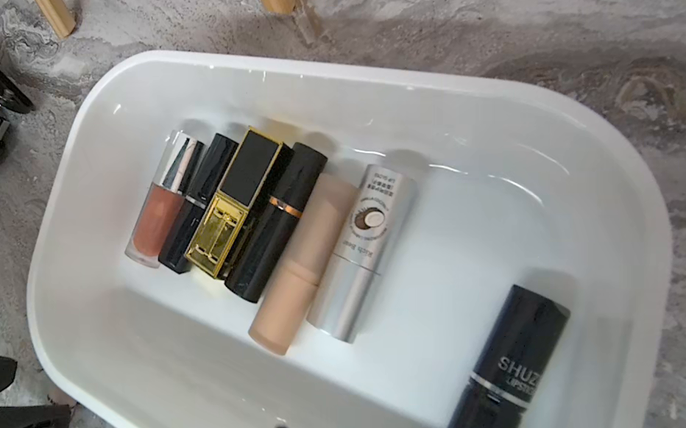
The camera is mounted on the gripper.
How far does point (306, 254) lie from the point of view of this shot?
The depth is 24.3 cm.
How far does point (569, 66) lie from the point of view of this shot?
The depth is 24.9 cm.
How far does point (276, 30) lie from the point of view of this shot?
The depth is 28.9 cm.
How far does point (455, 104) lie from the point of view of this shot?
The depth is 20.3 cm.
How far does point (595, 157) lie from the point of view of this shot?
The depth is 19.2 cm.
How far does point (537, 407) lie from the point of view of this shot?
The depth is 23.0 cm.
